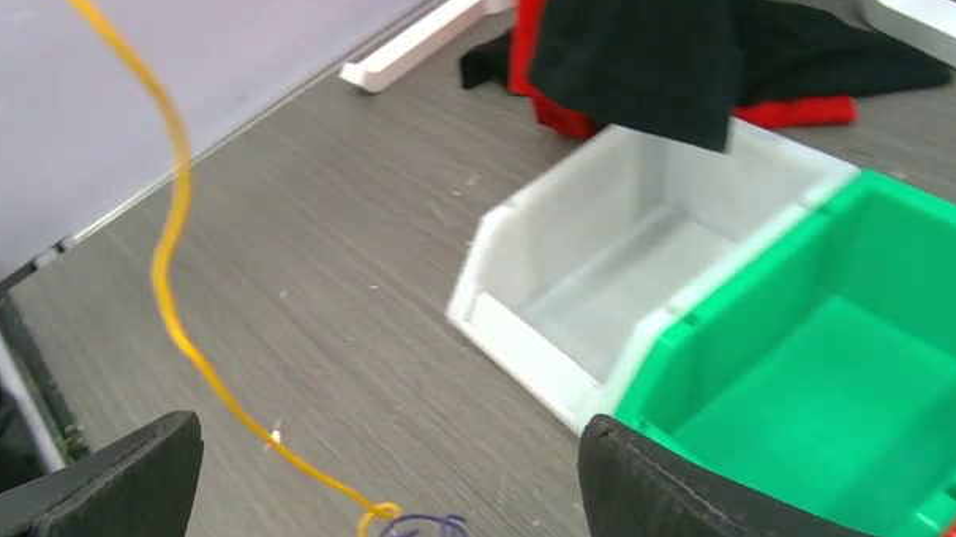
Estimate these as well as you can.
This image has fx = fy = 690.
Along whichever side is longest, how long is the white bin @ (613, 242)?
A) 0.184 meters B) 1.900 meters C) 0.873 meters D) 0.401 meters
A)
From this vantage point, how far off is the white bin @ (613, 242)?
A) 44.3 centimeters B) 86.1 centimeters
A)
